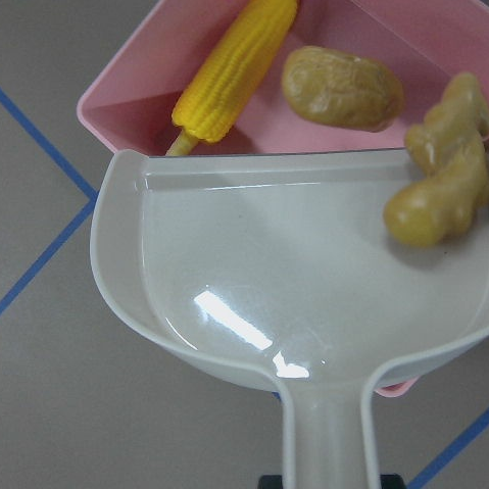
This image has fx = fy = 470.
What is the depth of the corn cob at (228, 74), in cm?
40.4
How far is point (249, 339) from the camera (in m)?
0.221
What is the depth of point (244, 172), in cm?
25.9
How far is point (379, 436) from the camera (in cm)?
41.6
